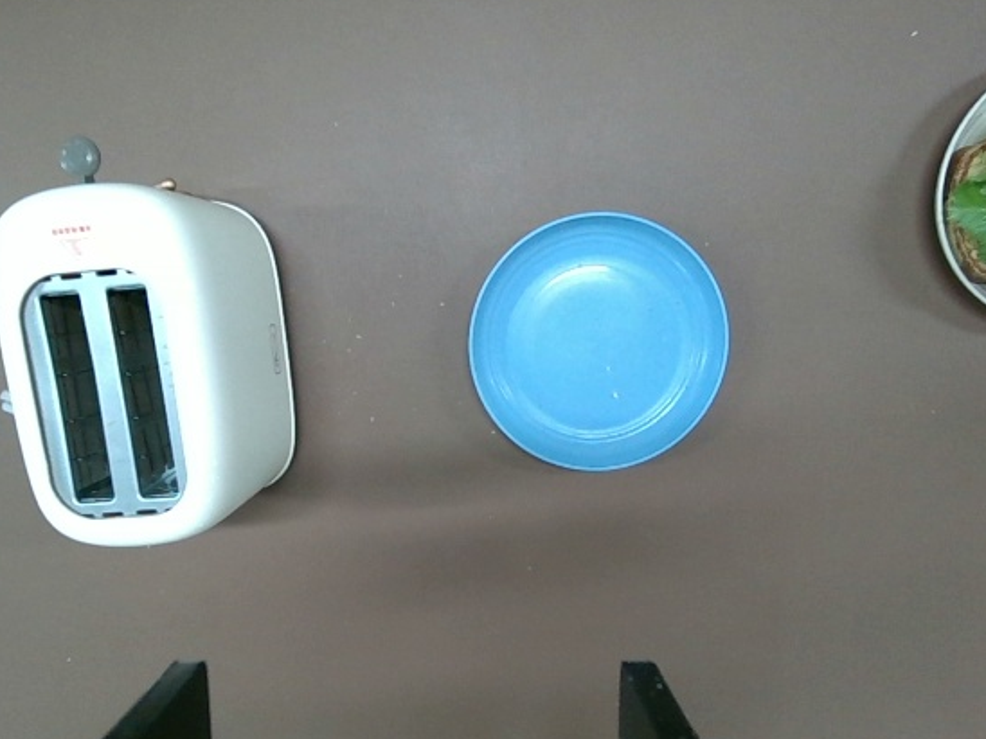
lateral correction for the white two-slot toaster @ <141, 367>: Left
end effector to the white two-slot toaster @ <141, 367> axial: 11 in
